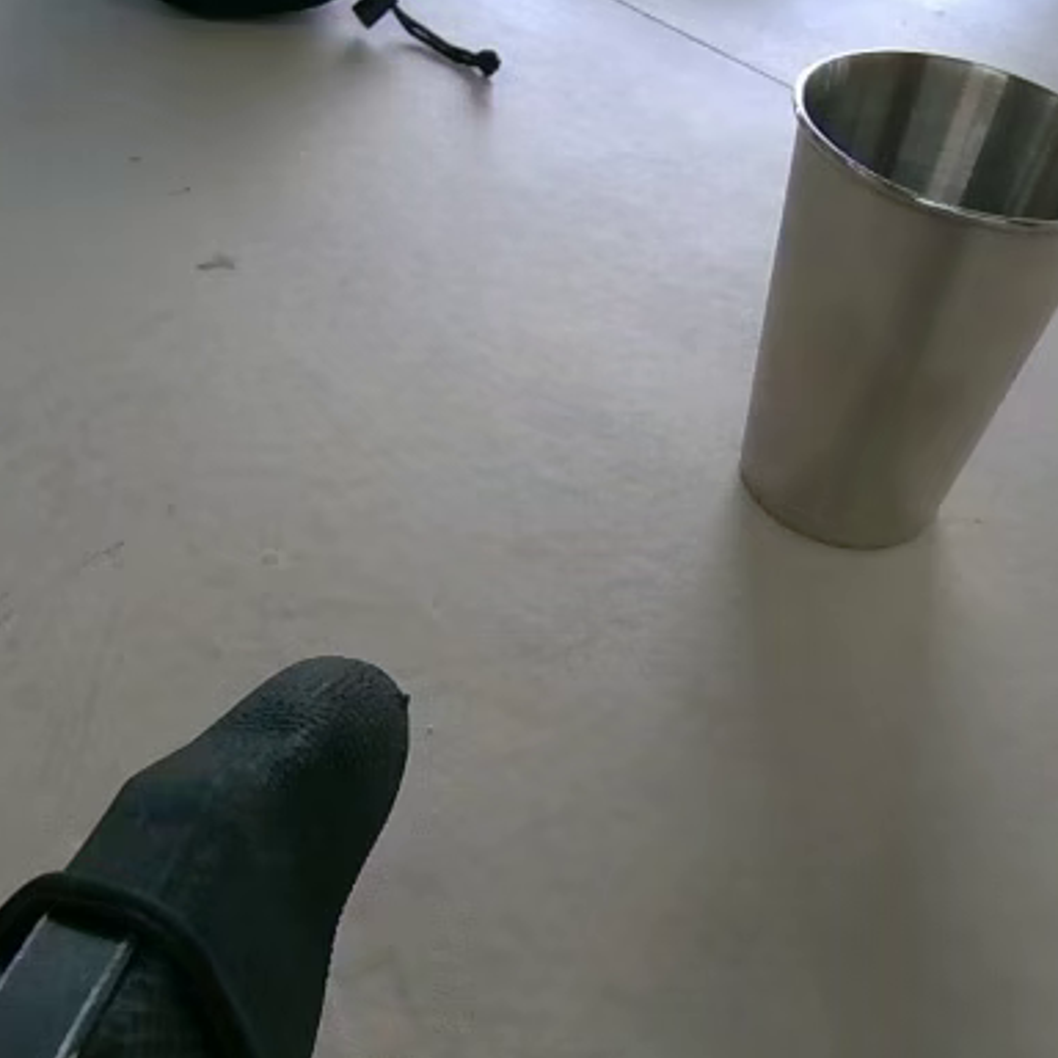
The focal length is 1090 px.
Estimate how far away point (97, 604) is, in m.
0.186
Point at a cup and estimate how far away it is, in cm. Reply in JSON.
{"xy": [935, 296], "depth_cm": 18.4}
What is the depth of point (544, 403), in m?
0.241
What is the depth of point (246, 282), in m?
0.252
